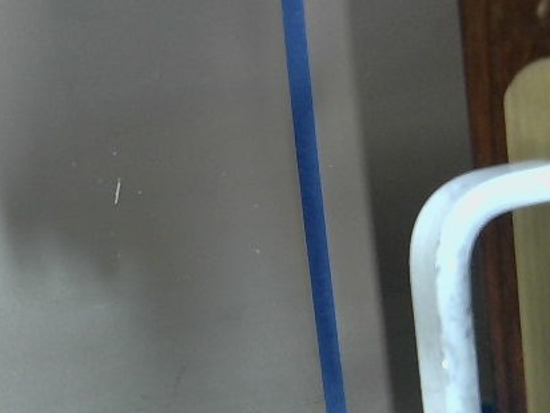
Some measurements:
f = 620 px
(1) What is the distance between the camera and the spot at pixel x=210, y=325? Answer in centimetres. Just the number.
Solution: 26.8
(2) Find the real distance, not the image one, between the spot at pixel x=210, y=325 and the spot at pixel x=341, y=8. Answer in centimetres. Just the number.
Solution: 14.8
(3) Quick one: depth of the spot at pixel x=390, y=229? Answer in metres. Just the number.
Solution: 0.288
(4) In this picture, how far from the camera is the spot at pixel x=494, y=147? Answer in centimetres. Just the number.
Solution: 16.6
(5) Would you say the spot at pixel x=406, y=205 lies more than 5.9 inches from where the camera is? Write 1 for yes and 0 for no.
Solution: 1
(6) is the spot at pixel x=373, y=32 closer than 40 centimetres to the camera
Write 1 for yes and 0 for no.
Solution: 1
